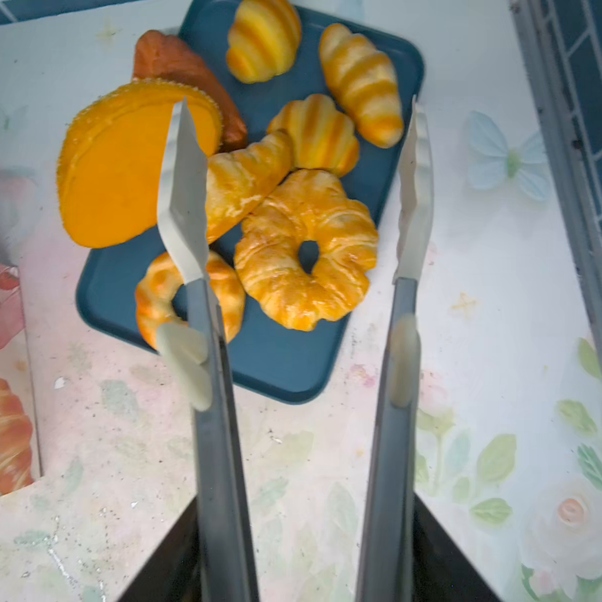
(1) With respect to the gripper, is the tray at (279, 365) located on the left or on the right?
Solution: Left
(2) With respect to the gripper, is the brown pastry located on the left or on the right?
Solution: Left
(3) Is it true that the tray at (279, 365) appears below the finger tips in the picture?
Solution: No
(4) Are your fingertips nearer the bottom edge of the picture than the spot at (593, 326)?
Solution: Yes
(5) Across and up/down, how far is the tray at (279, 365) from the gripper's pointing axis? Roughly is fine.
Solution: Left: 2cm / down: 11cm
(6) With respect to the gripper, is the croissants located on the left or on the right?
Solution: Left
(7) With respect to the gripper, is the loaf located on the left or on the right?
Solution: Left
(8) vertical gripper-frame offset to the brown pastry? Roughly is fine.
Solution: Up: 14cm
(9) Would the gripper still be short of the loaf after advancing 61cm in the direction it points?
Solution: No
